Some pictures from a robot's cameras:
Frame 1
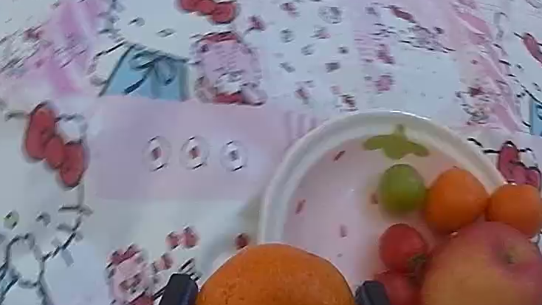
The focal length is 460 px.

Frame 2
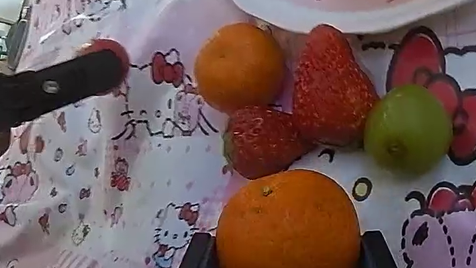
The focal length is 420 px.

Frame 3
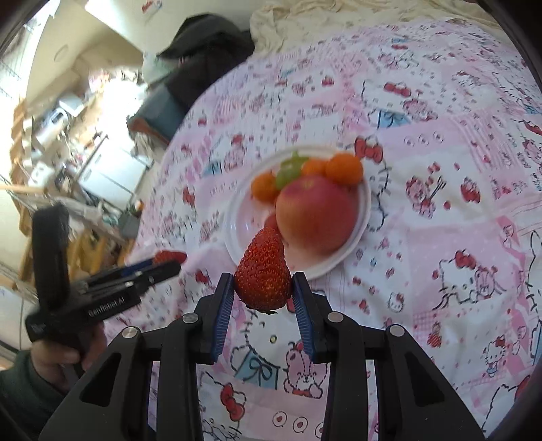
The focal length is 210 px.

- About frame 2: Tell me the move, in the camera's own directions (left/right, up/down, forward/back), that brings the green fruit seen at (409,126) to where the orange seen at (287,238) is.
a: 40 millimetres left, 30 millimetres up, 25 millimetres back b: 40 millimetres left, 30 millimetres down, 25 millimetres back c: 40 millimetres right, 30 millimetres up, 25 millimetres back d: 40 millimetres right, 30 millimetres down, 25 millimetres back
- b
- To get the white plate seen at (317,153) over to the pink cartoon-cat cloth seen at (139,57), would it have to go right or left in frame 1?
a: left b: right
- a
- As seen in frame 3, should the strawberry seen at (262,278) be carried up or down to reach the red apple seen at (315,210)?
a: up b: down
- a
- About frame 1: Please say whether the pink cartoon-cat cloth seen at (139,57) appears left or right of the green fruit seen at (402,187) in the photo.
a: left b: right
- a
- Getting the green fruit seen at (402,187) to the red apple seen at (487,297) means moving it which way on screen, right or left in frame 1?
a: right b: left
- a
